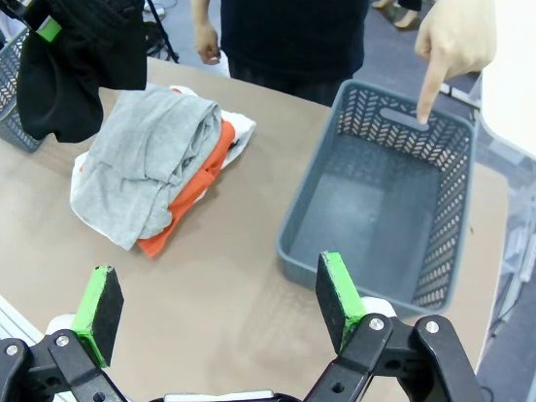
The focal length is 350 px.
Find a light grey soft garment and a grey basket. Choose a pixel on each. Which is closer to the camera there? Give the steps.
Light grey soft garment: pixel (161, 132), depth ≈ 49.1 cm
Grey basket: pixel (382, 198), depth ≈ 54.3 cm
Comparison: 49.1 < 54.3
Answer: light grey soft garment
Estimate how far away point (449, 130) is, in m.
0.48
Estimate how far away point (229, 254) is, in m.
0.53
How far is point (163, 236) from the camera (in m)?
0.52
